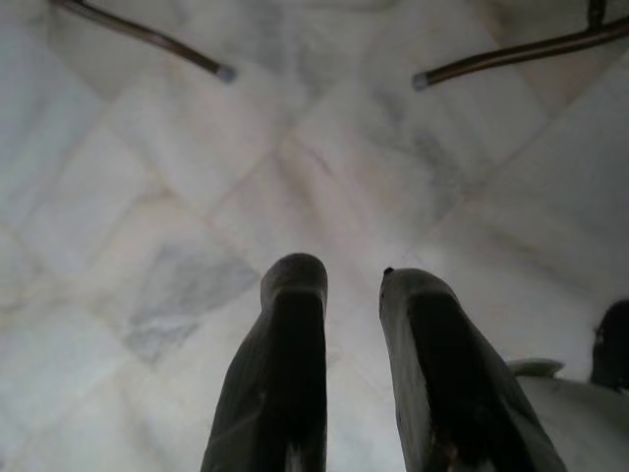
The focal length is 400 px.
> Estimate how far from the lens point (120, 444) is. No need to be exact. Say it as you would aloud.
Seven hundred three millimetres
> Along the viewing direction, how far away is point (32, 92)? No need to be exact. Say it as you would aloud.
Eight hundred sixteen millimetres
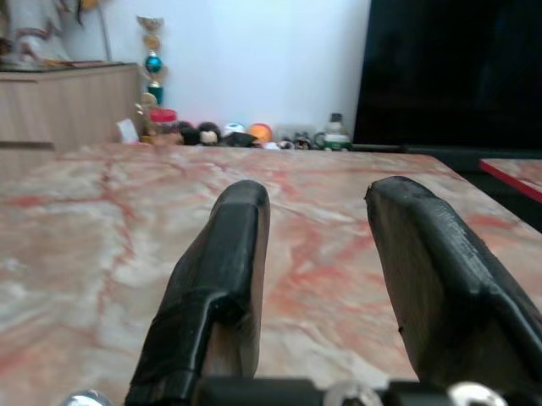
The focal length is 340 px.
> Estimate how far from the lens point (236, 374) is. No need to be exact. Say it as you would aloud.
Seventy-three millimetres
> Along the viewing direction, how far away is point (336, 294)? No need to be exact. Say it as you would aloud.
Three hundred sixty millimetres
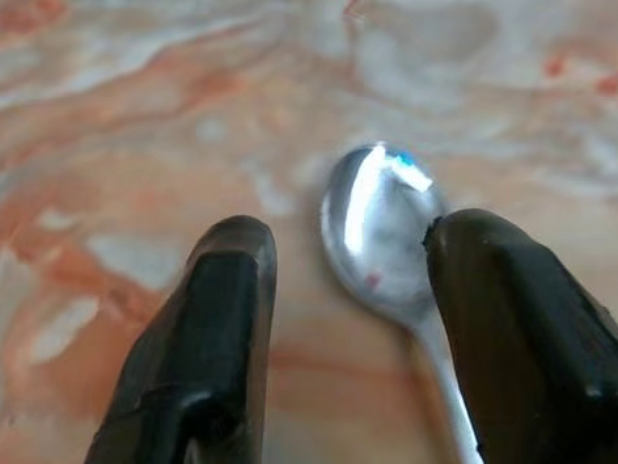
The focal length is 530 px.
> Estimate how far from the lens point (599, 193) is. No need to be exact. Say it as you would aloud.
One hundred ninety-five millimetres
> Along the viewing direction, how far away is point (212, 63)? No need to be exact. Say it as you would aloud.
Two hundred fifty-one millimetres
